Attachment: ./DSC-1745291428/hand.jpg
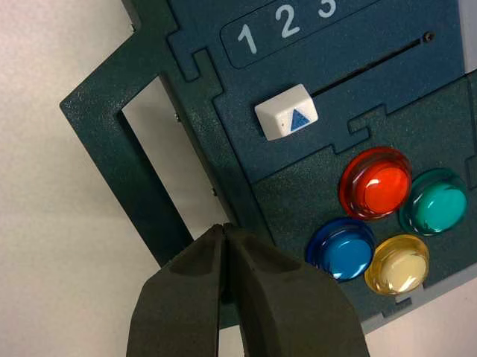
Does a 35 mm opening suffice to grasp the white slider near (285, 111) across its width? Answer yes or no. yes
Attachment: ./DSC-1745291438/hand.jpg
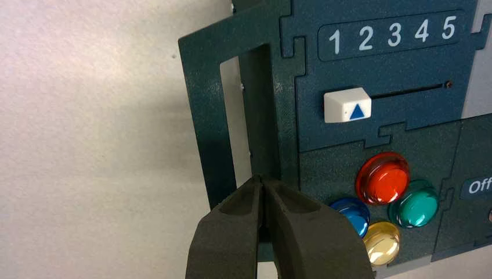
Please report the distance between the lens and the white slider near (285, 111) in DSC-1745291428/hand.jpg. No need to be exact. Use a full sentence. The estimated depth of the white slider near (285, 111) in DSC-1745291428/hand.jpg from the camera is 107 mm.
